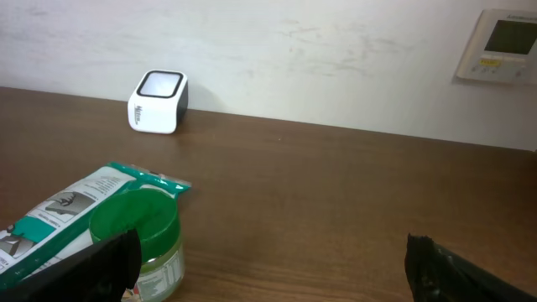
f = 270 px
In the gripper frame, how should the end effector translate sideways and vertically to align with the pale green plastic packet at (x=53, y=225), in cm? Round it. Left 22 centimetres / down 12 centimetres.
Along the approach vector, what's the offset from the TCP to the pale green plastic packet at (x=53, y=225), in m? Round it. 0.15 metres.
